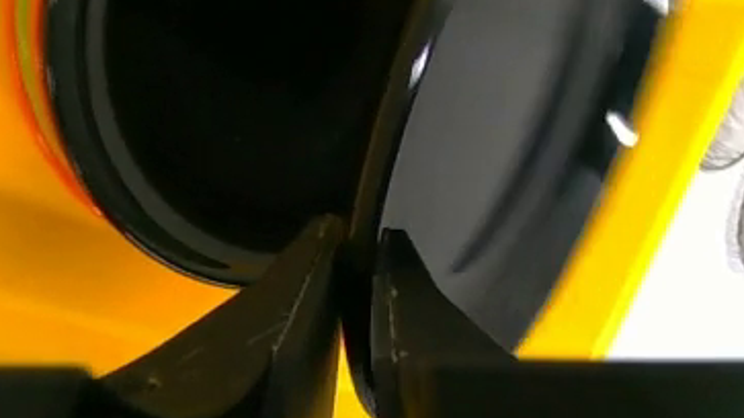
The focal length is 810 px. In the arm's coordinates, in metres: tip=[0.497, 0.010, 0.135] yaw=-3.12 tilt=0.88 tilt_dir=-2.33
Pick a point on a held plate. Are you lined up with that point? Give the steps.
Held plate: pixel (554, 39)
Where the gripper would land if lowered vertically: (173, 145)
Gap right in the picture ≈ 0.071 m
Gap up in the picture ≈ 0.027 m
Picture right, in the arm's axes = (cos(yaw), sin(yaw)) = (cos(-3.12), sin(-3.12)) = (-1.000, -0.022)
Picture up, in the arm's axes = (-sin(yaw), cos(yaw)) = (0.022, -1.000)
Move = gap right × picture right + gap up × picture up = 0.071 × (-1.000, -0.022) + 0.027 × (0.022, -1.000) = (-0.070, -0.029) m
Goal = tip + move = (0.497, 0.010) + (-0.070, -0.029) = (0.427, -0.019) m
Length of the move = √((-0.070)² + (-0.029)²) = 0.076 m
Lined up (within 0.02 m)? 0.076 ≥ 0.02, so no
